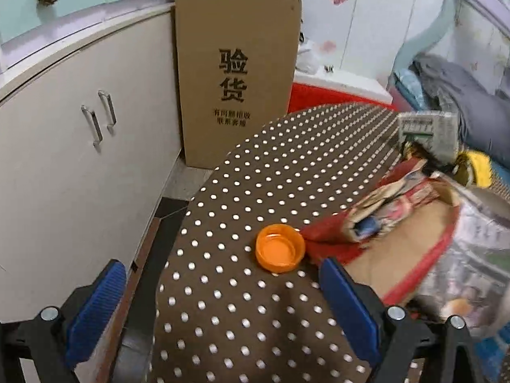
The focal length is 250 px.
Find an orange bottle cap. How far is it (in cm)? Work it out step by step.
Position in the image: (280, 248)
Opposite edges: (279, 223), (279, 274)
Size in pixels = 274 - 223 = 51 px
True size: about 3.2 cm
Distance from the camera = focal length * true size / size in pixels = 250 * 3.2 / 51 = 15.7 cm
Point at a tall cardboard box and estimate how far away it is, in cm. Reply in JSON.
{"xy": [240, 74], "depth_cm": 87.0}
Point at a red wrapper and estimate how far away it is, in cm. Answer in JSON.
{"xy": [374, 220], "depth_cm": 11.5}
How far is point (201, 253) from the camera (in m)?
0.158
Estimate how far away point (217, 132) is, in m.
1.086
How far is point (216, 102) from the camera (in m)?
0.976
